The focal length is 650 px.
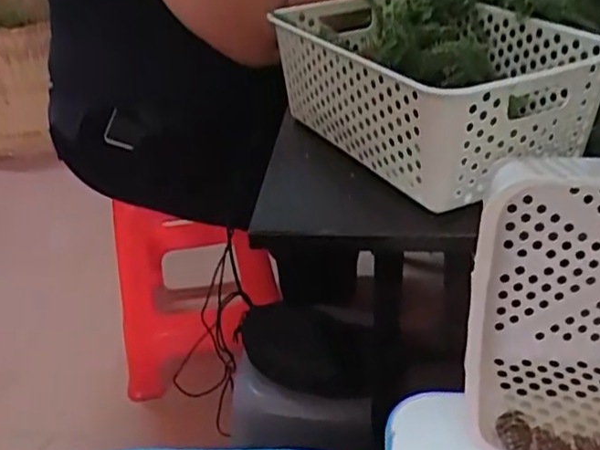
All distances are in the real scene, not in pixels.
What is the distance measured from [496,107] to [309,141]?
0.244m

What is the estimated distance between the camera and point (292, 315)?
100.4 cm

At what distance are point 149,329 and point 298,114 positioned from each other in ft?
2.675

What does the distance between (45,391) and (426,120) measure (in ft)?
4.566

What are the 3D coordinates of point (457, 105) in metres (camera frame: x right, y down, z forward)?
(0.116, -0.088, 0.476)

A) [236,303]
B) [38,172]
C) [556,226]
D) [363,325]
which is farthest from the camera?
[38,172]

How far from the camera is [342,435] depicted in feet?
3.108

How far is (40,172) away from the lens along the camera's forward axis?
82.16 inches

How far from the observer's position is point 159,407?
4.389ft

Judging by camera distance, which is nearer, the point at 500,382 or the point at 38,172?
the point at 500,382

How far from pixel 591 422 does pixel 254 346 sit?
25.24 inches

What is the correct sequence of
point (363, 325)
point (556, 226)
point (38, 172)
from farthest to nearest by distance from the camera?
1. point (38, 172)
2. point (363, 325)
3. point (556, 226)

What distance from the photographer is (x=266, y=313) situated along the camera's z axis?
3.366 ft

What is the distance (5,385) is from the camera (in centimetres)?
161.8

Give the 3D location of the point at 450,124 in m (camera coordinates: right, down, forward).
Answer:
(0.113, -0.075, 0.486)

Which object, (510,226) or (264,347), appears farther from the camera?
(264,347)

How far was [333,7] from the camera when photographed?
704mm

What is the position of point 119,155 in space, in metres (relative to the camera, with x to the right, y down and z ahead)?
(-0.299, -0.115, 1.086)

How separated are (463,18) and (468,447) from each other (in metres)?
0.441

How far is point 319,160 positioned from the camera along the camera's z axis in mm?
661

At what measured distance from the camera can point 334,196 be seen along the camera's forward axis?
0.573 meters

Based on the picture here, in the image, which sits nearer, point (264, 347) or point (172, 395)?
point (264, 347)

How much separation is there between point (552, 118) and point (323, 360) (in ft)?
1.930
